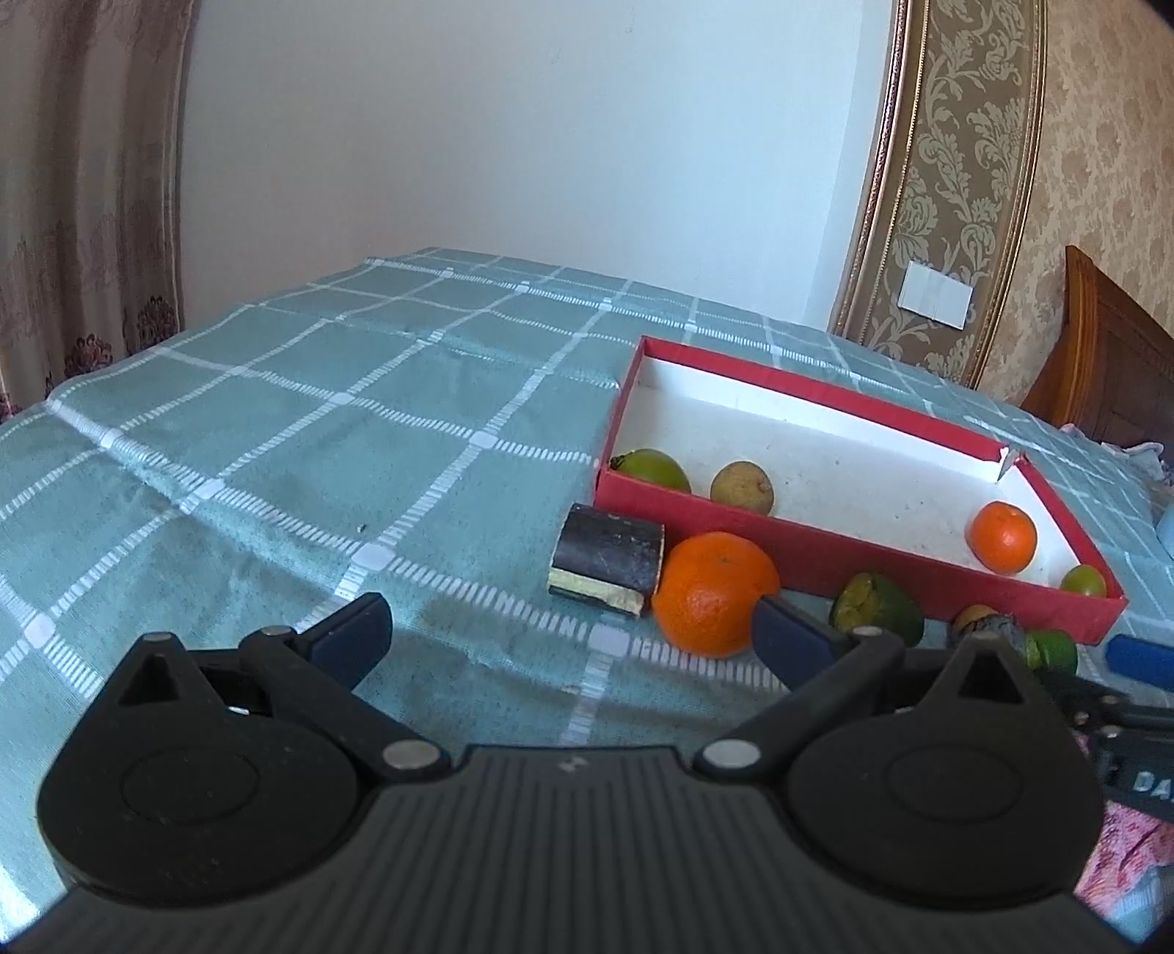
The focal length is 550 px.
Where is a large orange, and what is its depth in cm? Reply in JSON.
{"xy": [713, 594], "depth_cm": 16.0}
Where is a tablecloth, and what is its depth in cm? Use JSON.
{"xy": [293, 440], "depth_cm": 24.1}
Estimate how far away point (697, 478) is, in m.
0.268
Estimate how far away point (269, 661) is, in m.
0.079
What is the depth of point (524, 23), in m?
0.647
